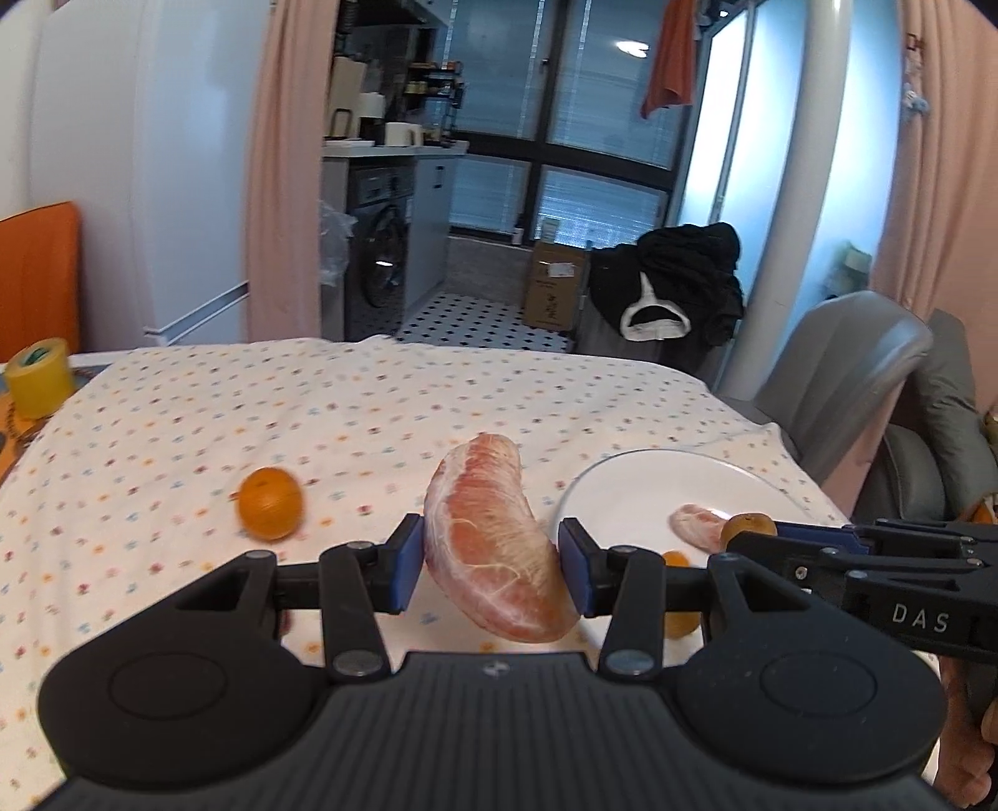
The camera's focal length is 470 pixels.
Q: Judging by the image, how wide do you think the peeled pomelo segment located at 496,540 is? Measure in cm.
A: 3.8 centimeters
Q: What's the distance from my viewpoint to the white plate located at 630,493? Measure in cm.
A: 29.9 centimeters
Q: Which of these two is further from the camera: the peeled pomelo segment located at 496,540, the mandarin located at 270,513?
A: The mandarin
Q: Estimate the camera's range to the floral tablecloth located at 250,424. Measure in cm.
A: 33.6 centimeters
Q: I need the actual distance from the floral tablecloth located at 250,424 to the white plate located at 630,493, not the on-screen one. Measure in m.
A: 0.292 meters
